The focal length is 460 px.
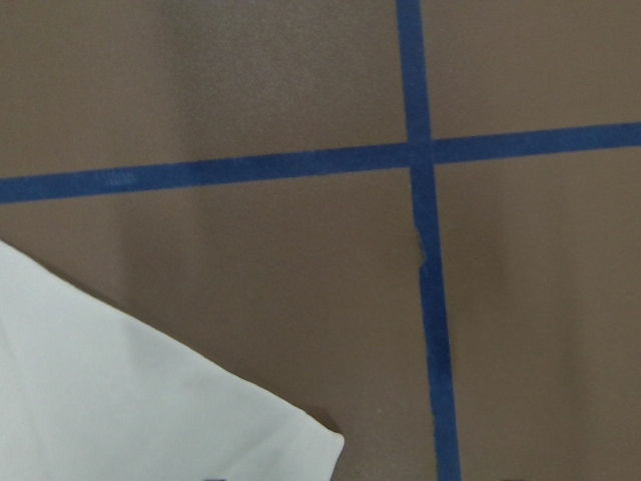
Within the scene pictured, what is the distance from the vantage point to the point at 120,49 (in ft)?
0.61

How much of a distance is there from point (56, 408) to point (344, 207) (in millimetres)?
140

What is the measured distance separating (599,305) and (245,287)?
0.490ft

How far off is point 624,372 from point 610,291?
3.6 cm

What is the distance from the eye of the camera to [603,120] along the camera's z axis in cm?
19.4

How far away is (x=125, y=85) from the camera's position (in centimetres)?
18.6

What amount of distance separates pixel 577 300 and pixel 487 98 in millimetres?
93

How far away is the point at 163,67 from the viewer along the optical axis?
7.35 inches

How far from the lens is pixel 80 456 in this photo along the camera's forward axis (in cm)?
18.5

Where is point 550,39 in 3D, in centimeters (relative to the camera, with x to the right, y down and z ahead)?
(9.5, -8.3, 19.3)

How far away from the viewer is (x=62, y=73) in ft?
0.61

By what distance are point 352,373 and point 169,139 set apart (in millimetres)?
121

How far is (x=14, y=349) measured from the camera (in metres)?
0.18

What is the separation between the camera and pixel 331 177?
190 mm

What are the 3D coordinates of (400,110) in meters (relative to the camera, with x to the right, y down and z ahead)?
(0.032, -0.053, 0.191)

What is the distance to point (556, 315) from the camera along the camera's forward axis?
196mm

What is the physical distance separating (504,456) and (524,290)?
71 mm

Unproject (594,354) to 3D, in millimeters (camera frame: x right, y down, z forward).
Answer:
(116, 49, 197)
